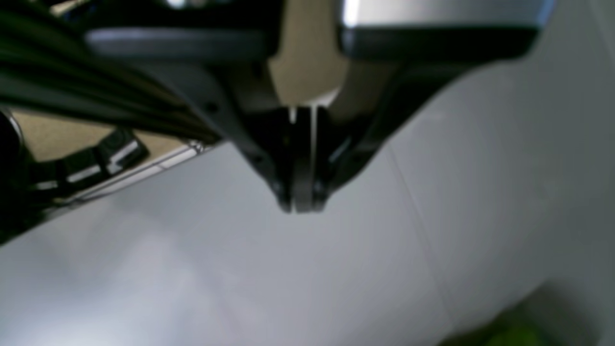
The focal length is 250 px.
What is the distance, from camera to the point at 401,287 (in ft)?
0.680

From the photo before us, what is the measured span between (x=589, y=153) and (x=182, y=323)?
372 mm

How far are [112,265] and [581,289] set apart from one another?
0.399 metres

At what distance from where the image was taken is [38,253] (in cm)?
17.6

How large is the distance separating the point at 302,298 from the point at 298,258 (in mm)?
30

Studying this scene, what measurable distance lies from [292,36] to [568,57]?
843mm

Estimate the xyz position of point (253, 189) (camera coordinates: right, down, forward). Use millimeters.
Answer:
(-43, 14, 193)

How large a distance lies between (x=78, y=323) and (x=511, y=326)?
0.341 meters

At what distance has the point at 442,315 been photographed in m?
0.211

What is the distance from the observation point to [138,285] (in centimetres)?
18.4

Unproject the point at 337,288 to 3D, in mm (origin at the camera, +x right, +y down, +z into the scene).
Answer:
(24, 94, 201)

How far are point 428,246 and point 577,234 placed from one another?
0.476 ft

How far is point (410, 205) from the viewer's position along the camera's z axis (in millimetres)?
208

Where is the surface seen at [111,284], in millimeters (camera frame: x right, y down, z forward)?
(-137, 79, 182)

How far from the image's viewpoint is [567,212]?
0.738ft

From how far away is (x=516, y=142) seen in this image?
21.8cm

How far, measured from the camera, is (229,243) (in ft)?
0.626

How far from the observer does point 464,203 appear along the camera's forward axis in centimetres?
21.3
